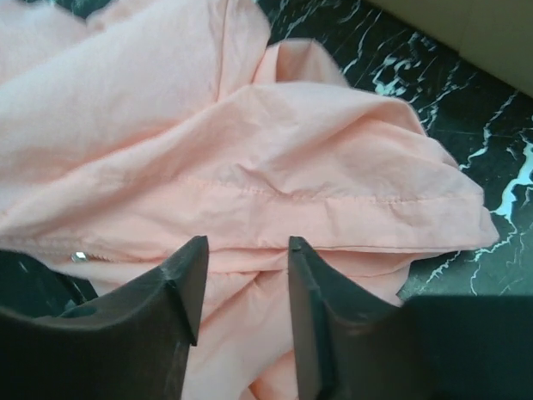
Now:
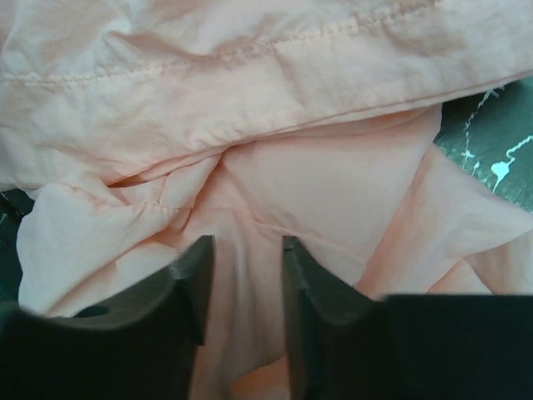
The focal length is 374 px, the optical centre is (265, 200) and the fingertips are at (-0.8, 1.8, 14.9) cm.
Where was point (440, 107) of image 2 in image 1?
[409, 267]
